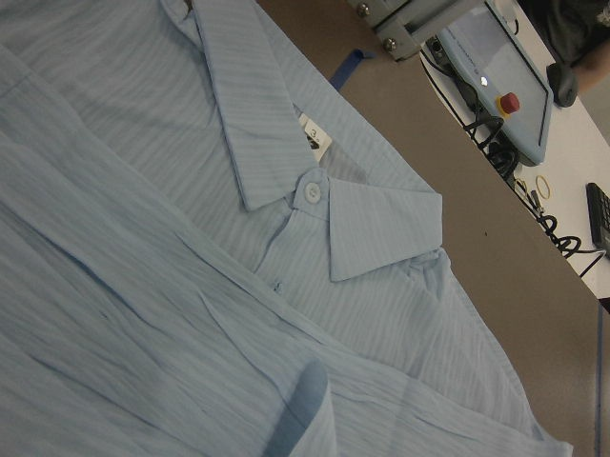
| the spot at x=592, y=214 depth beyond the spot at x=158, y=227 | 656 millimeters |
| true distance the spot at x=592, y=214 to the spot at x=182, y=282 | 896 millimeters |
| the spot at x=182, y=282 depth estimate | 196 millimeters |
